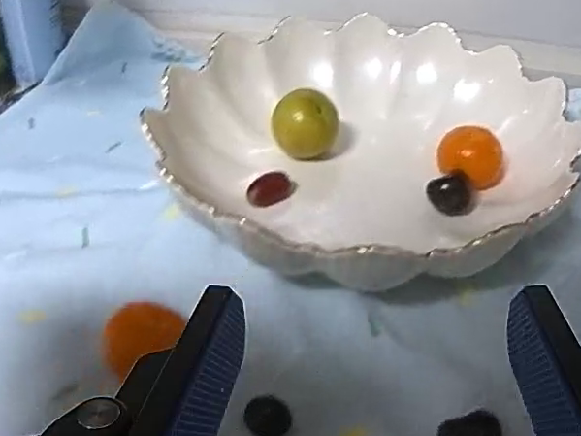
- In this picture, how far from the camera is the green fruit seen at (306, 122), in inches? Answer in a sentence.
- The z-distance from the camera to the green fruit seen at (306, 122) is 16 inches.
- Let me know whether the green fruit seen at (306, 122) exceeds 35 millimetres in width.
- yes
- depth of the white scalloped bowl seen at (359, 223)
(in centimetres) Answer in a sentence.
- In camera coordinates, the white scalloped bowl seen at (359, 223) has a depth of 37 centimetres.
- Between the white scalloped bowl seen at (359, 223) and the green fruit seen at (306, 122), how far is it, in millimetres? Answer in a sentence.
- The 3D distance between the green fruit seen at (306, 122) and the white scalloped bowl seen at (359, 223) comes to 80 millimetres.
